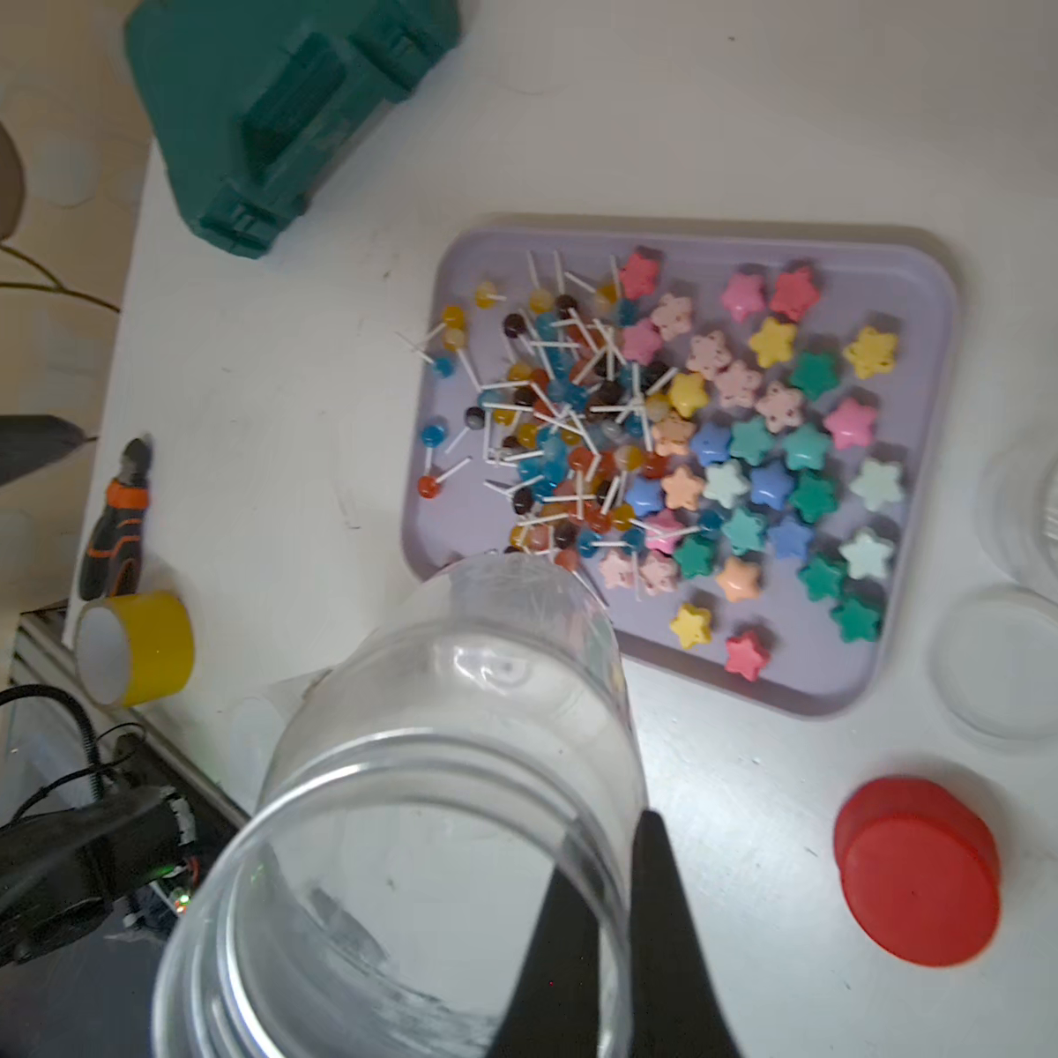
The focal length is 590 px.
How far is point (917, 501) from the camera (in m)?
0.285
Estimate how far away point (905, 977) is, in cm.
29.3
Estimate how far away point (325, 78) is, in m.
0.392
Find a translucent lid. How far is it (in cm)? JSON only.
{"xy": [1015, 655], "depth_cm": 27.1}
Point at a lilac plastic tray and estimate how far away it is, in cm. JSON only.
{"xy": [885, 288], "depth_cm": 28.8}
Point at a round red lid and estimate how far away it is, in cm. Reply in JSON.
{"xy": [914, 846], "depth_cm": 26.4}
